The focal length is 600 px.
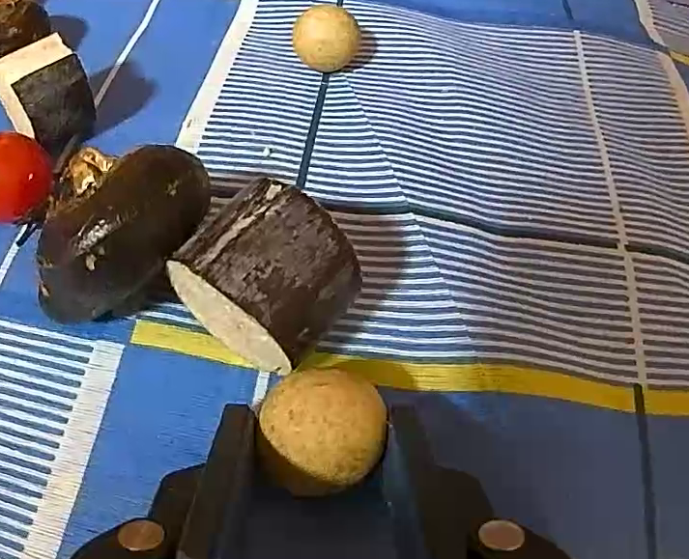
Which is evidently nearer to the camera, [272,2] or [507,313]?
[507,313]

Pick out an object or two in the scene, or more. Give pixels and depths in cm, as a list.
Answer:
- tan round fruit [323, 427]: 10.9 cm
- cherry tomato [9, 178]: 14.2 cm

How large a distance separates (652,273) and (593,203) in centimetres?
2.8

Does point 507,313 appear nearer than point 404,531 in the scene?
No

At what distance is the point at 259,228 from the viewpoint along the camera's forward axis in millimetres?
115

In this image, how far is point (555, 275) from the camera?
0.151 m

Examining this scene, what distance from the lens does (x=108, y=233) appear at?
0.371 feet

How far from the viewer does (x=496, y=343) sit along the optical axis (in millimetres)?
140

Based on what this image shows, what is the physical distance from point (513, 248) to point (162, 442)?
10.2 centimetres

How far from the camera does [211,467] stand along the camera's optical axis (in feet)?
0.312

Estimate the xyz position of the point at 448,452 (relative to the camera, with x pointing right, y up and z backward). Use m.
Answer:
(0.023, -0.038, -0.124)

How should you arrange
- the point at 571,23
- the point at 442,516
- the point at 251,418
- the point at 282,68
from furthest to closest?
the point at 571,23
the point at 282,68
the point at 251,418
the point at 442,516

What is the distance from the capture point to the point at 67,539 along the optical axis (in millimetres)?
107

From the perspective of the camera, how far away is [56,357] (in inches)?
5.21

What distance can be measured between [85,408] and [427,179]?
0.111 metres

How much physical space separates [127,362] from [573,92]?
17.0cm

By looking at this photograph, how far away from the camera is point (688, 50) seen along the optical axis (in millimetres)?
215

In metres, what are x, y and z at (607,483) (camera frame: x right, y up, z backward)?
(0.060, -0.046, -0.120)
